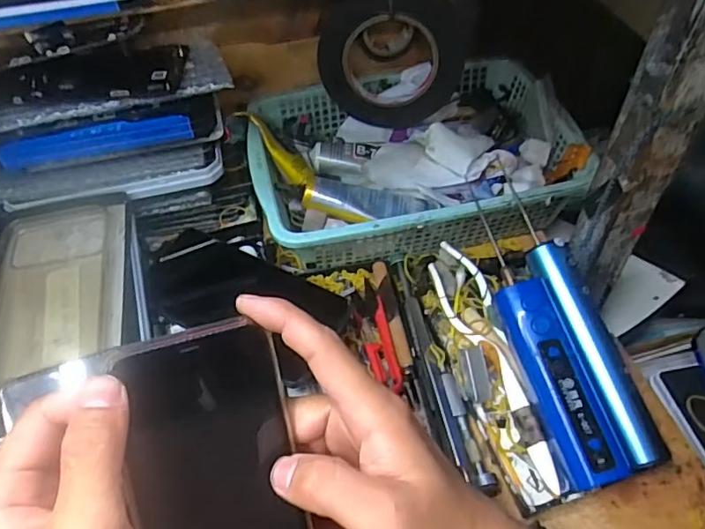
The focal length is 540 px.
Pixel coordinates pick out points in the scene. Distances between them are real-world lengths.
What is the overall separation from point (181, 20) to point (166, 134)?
104 mm

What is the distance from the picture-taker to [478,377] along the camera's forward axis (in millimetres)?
383

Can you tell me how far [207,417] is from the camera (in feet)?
0.82

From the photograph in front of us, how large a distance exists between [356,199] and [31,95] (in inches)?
9.79

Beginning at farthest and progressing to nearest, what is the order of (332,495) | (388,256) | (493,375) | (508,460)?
(388,256)
(493,375)
(508,460)
(332,495)

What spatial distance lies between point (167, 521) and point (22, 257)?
0.27 metres

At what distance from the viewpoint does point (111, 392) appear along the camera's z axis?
0.23 meters

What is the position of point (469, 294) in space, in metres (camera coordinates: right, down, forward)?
(0.093, 0.023, 0.435)

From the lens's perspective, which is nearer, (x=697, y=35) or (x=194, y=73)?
(x=697, y=35)

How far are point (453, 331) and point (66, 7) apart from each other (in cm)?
34.1

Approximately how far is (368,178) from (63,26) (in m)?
0.26

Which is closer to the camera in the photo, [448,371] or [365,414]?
[365,414]

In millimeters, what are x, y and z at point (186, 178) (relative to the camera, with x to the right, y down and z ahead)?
(-136, -71, 445)

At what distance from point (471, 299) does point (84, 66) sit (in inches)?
13.53

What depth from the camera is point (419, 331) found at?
40.8 centimetres

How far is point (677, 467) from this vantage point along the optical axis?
354mm

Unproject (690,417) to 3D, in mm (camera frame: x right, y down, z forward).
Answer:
(239, 108, 389)

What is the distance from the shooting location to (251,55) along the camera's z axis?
469 mm

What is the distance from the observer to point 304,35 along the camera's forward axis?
0.47m

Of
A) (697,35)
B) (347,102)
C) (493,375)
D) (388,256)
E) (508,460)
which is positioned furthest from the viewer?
(347,102)

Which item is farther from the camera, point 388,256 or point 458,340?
point 388,256

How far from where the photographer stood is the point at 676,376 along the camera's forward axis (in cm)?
40.7

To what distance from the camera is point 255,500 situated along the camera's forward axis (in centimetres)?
25.5
